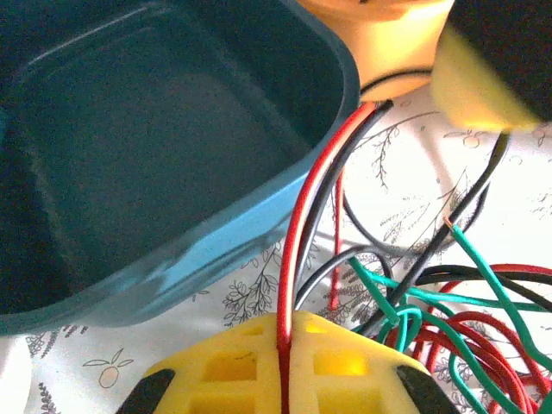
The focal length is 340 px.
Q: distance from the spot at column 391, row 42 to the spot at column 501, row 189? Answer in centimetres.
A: That's roughly 8.8 centimetres.
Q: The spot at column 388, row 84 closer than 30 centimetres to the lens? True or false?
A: true
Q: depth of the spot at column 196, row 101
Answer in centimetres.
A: I'd estimate 20.8 centimetres.
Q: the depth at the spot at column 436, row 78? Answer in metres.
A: It's roughly 0.099 metres from the lens.
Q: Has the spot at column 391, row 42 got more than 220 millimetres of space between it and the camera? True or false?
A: false
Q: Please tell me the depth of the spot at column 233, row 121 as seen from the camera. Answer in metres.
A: Maybe 0.197 metres.
